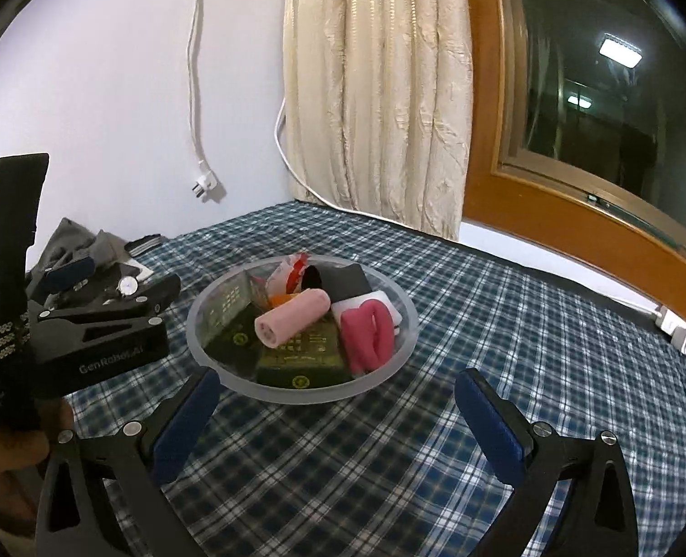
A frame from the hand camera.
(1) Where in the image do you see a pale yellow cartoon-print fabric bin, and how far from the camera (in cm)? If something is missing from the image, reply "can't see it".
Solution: can't see it
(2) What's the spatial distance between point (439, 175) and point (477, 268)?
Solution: 19.4 cm.
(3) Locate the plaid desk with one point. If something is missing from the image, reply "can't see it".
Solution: (494, 342)
